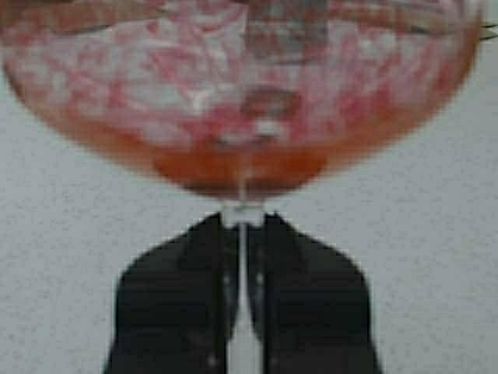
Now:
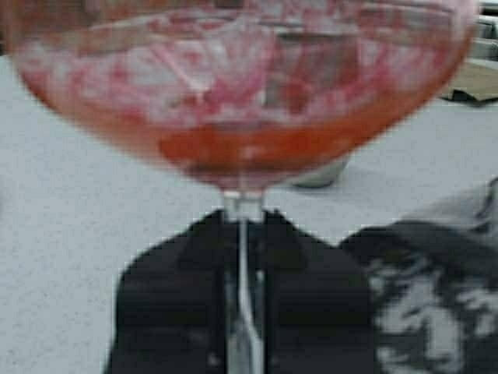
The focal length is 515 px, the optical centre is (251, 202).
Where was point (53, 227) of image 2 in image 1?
[28, 145]
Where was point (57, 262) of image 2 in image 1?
[35, 173]
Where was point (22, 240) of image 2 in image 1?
out of view
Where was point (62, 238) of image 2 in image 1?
[39, 154]
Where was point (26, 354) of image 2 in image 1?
[7, 248]
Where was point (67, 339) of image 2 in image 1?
[49, 234]
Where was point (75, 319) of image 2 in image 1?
[56, 218]
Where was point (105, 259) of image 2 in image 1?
[84, 170]
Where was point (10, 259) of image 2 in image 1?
out of view
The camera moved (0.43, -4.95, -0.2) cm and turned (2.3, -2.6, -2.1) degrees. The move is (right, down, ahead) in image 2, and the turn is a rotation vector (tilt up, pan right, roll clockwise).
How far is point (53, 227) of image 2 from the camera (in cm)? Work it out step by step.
Match in image 1: (28, 145)
Lens distortion: small
Without the rotation = (28, 145) rotated by (-2.3, 2.6, 2.1) degrees = (58, 159)
Disparity in y = 159 − 227 = -68 px
Pixels from centre = 159 − 202 = -43 px
Depth = (focal length × move down − pixels from centre × move ahead) / disparity = (515 × (-4.95) − (-43) × (-0.2)) / (-68) = (-2549.25 − 8.6) / (-68) = -2557.85 / (-68) = 37.6 cm
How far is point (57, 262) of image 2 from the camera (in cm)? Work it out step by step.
Match in image 1: (35, 173)
Lens distortion: small
Without the rotation = (35, 173) rotated by (-2.3, 2.6, 2.1) degrees = (63, 187)
Disparity in y = 187 − 262 = -75 px
Pixels from centre = 187 − 202 = -15 px
Depth = (focal length × move down − pixels from centre × move ahead) / disparity = (515 × (-4.95) − (-15) × (-0.2)) / (-75) = (-2549.25 − 3) / (-75) = -2552.25 / (-75) = 34.0 cm
